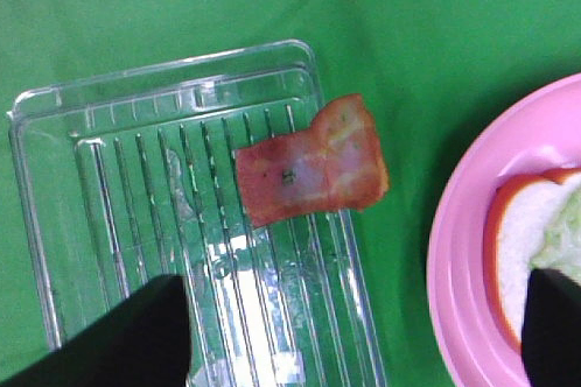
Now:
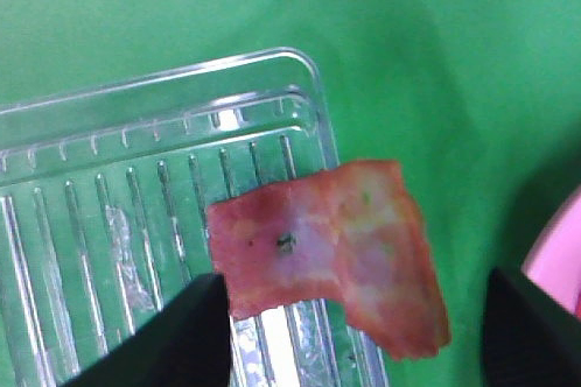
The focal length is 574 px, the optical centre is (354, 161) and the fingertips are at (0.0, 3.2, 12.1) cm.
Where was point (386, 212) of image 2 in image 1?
[355, 122]
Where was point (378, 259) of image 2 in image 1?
[350, 153]
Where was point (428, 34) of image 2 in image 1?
[384, 37]
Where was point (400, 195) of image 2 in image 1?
[362, 110]
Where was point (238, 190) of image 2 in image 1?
[256, 141]
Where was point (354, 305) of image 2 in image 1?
[335, 195]
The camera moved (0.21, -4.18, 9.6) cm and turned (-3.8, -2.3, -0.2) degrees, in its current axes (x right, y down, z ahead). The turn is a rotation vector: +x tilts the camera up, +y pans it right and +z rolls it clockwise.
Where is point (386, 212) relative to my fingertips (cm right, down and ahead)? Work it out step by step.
Same point in image 1: (355, 122)
Lens distortion: small
With the camera's turn undone = (355, 122) rotated by (3.8, 2.3, 0.2) degrees = (378, 84)
Parallax in y = 84 − 212 = -128 px
Pixels from centre = 84 − 161 = -77 px
Depth = (focal length × move down − pixels from centre × move ahead) / parallax = (574 × (-4.18) − (-77) × 9.6) / (-128) = (-2399.32 − (-739.2)) / (-128) = -1660.12 / (-128) = 13.0 cm
Right of the camera = (x − centre x) × depth / focal length = (386 − 354) × 13.0 / 574 = 0.7 cm
Down from the camera = (y − centre y) × depth / focal length = (212 − 161) × 13.0 / 574 = 1.2 cm
From the fingertips = (right, down, depth) − fingertips = (0.7, 1.2, 13.0) − (0.0, 3.2, 12.1) = (0.7, -2.0, 0.9) cm
Between the fingers? no
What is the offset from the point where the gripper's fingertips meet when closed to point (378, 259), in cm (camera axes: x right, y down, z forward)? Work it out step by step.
Same point in image 1: (350, 153)
Lens distortion: small
With the camera's turn undone = (350, 153) rotated by (3.8, 2.3, 0.2) degrees = (373, 115)
Parallax in y = 115 − 259 = -144 px
Pixels from centre = 115 − 161 = -46 px
Depth = (focal length × move down − pixels from centre × move ahead) / parallax = (574 × (-4.18) − (-46) × 9.6) / (-144) = (-2399.32 − (-441.6)) / (-144) = -1957.72 / (-144) = 13.6 cm
Right of the camera = (x − centre x) × depth / focal length = (378 − 354) × 13.6 / 574 = 0.6 cm
Down from the camera = (y − centre y) × depth / focal length = (259 − 161) × 13.6 / 574 = 2.3 cm
From the fingertips = (right, down, depth) − fingertips = (0.6, 2.3, 13.6) − (0.0, 3.2, 12.1) = (0.6, -0.9, 1.5) cm
Between the fingers? no
